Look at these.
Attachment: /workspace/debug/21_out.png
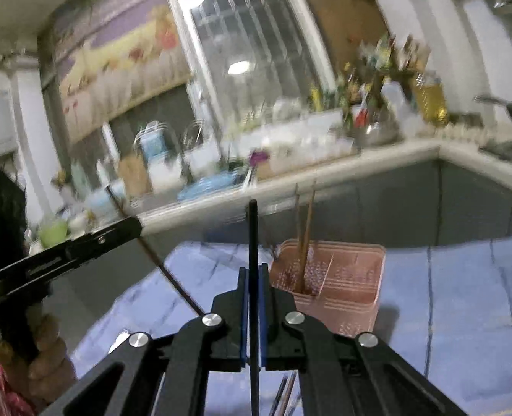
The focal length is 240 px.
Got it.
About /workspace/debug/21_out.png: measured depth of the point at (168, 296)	50 cm
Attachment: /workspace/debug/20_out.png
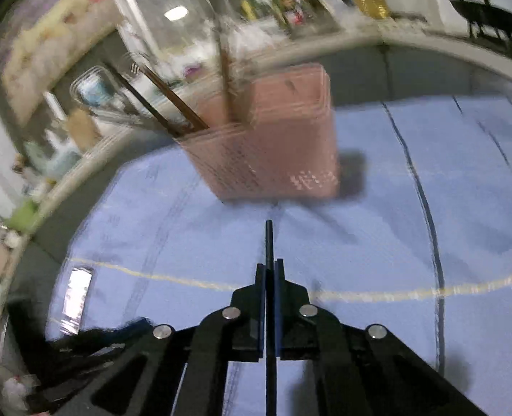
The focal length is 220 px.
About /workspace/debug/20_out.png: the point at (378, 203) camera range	20 cm
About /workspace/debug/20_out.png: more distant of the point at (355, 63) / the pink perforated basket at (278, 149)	The point at (355, 63)
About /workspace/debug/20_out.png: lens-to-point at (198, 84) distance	58 cm
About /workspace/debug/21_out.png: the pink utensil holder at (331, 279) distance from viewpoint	32 cm
